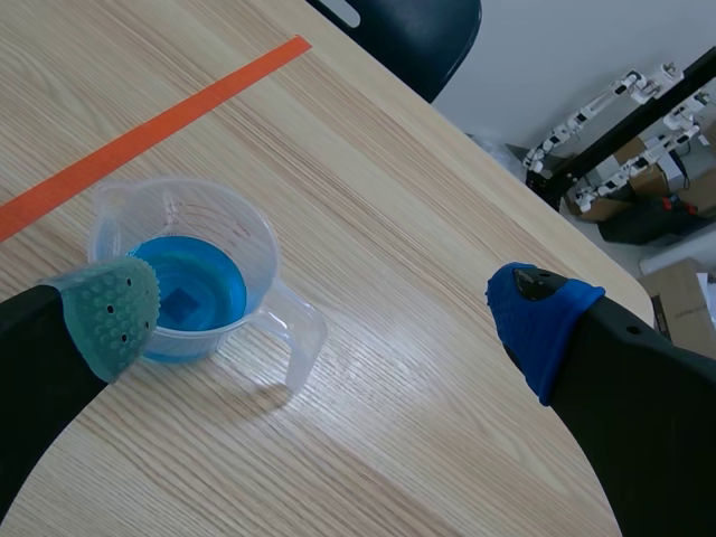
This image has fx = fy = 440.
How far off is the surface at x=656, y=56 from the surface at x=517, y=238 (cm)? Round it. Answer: Roughly 145 centimeters.
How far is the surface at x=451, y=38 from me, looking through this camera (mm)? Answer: It's roughly 581 millimeters from the lens.
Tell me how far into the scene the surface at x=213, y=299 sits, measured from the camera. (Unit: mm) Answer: About 289 millimeters.
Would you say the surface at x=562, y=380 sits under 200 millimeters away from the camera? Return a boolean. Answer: True
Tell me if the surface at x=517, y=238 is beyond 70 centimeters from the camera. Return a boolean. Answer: False
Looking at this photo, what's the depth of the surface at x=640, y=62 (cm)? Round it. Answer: Somewhere near 149 centimeters.
